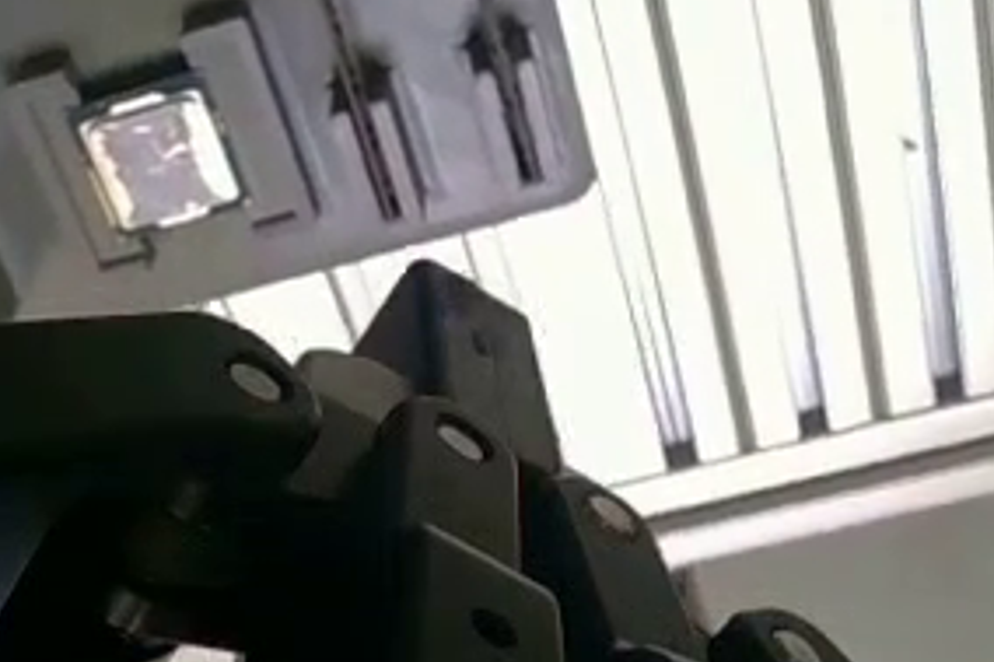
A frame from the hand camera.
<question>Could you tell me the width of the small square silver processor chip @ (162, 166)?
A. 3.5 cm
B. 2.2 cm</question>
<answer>A</answer>
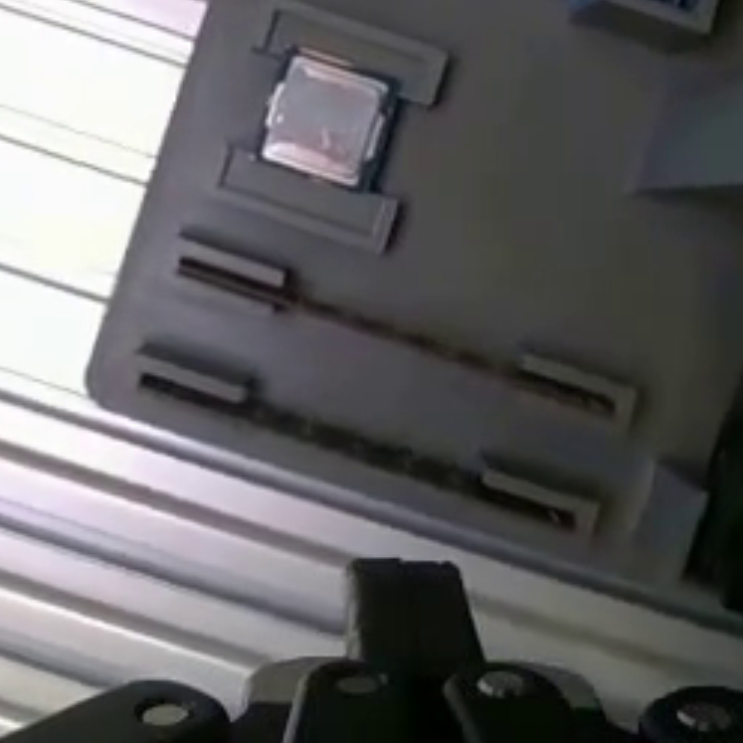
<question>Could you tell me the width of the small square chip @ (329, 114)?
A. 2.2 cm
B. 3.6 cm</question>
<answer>B</answer>
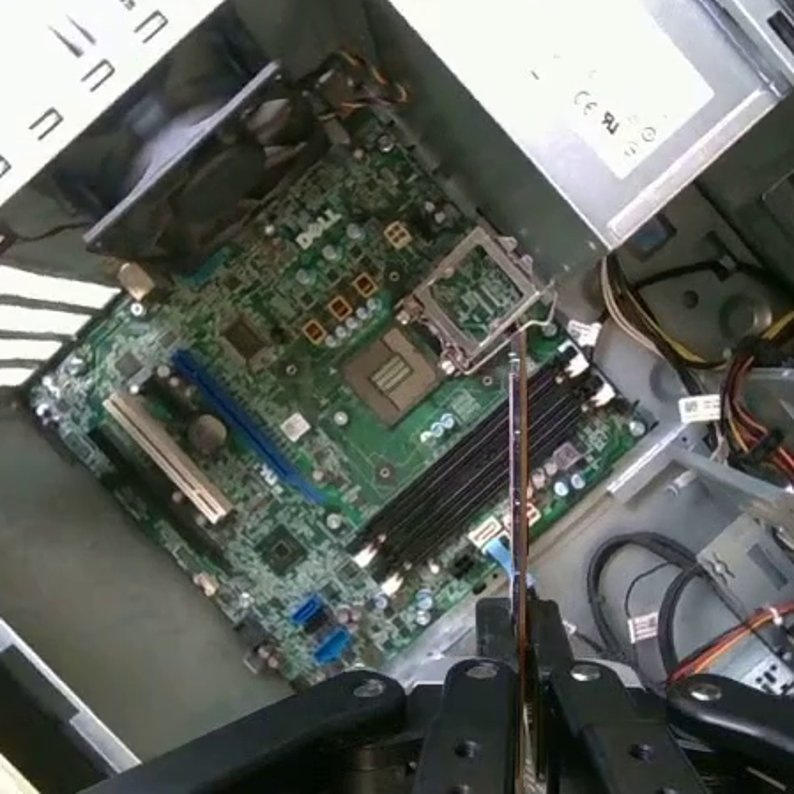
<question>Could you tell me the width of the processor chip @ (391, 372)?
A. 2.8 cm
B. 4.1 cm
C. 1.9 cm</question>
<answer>B</answer>
